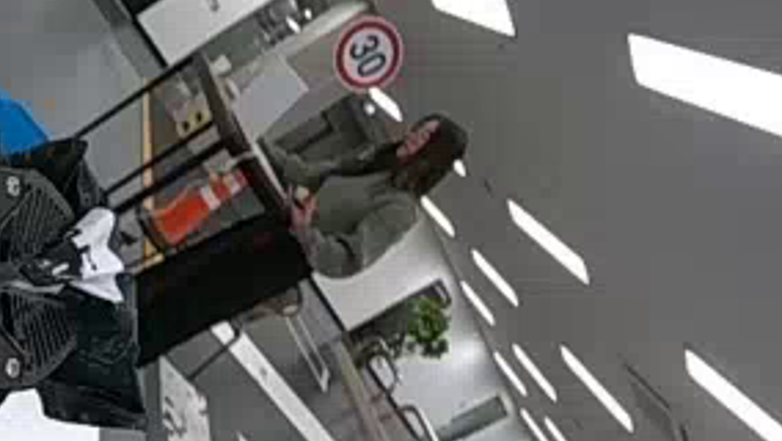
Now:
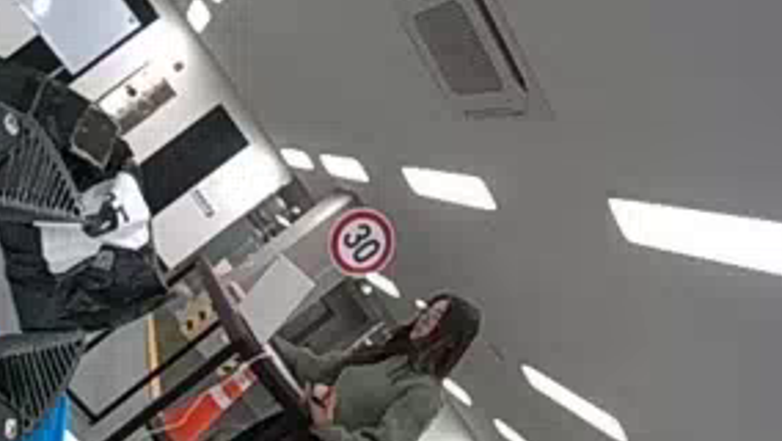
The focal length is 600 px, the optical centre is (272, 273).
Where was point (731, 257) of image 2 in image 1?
[731, 110]
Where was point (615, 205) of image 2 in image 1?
[634, 42]
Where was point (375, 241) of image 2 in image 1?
[382, 54]
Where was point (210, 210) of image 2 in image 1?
[216, 3]
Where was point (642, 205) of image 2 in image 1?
[657, 44]
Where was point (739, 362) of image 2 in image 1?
[708, 216]
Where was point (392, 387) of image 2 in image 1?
[371, 200]
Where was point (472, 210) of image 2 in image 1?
[487, 33]
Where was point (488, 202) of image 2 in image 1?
[507, 26]
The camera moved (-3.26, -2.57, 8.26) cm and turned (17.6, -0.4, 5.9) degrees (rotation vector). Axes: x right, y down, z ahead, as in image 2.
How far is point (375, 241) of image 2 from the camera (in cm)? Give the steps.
In image 1: (382, 54)
Lens distortion: small
Corrected for the turn = (382, 54) rotated by (-17.6, 0.4, -5.9) degrees = (367, 237)
Parallax in x = 367 - 375 = -8 px, too small to triangulate
Depth by eye: about 382.5 cm
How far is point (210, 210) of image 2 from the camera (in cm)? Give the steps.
In image 1: (216, 3)
Lens distortion: small
Corrected for the turn = (216, 3) rotated by (-17.6, 0.4, -5.9) degrees = (208, 209)
Parallax in x = 208 - 210 = -2 px, too small to triangulate
Depth by eye: about 754.5 cm
